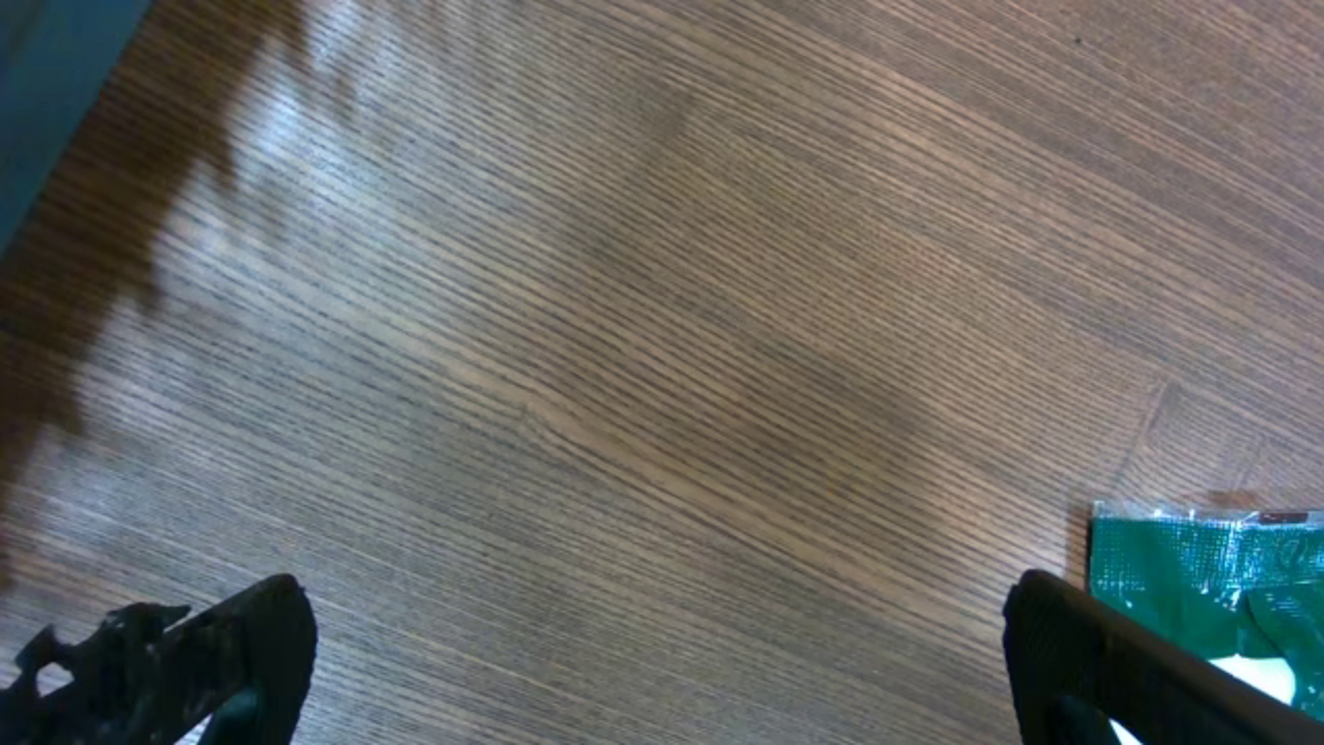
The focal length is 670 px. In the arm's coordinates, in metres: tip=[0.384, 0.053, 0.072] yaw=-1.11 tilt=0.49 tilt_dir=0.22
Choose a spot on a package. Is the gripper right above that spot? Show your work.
Package: at (1211, 572)
Where the gripper would land: (621, 506)
Error right in the picture ~ 0.179 m
Error up in the picture ~ -0.023 m
Picture right, in the arm's axes = (cos(yaw), sin(yaw)) = (cos(-1.11), sin(-1.11)) = (0.445, -0.896)
Picture up, in the arm's axes = (-sin(yaw), cos(yaw)) = (0.896, 0.445)
Move = error right * picture right + error up * picture up = 0.179 * (0.445, -0.896) + (-0.023) * (0.896, 0.445) = (0.059, -0.171) m
Target = tip + move = (0.384, 0.053) + (0.059, -0.171) = (0.443, -0.118) m
Length of the move = sqrt(0.059**2 + (-0.171)**2) = 0.181 m
Lined up (within 0.02 m)? 0.181 >= 0.02, so no
